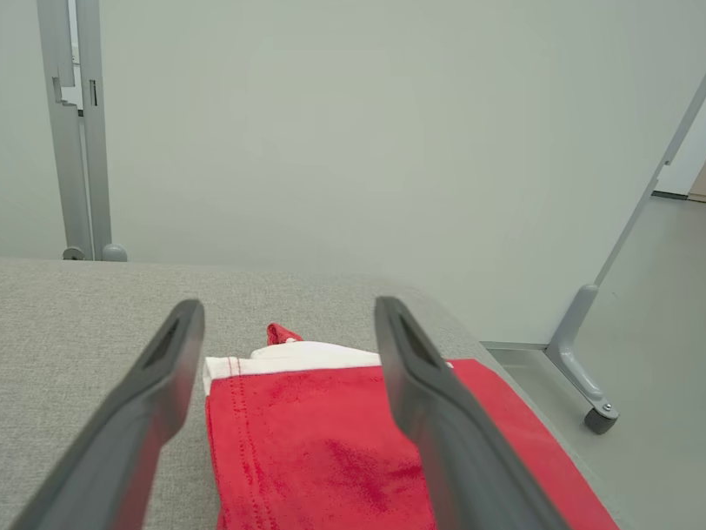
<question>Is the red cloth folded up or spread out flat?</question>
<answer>Folded up.</answer>
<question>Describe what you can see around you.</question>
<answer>A red cloth item with a white edge lies between two dark gripper fingers on a grey fabric-covered surface. Behind it are pale panels with grey metal frames, one of which has a foot with a caster wheel. A smooth grey floor is visible on the right.</answer>
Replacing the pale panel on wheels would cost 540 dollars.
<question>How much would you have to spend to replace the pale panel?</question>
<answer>540 dollars.</answer>
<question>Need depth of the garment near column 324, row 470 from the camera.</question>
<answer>19.1cm</answer>
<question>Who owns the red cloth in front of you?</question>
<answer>Can't tell from the photo.</answer>
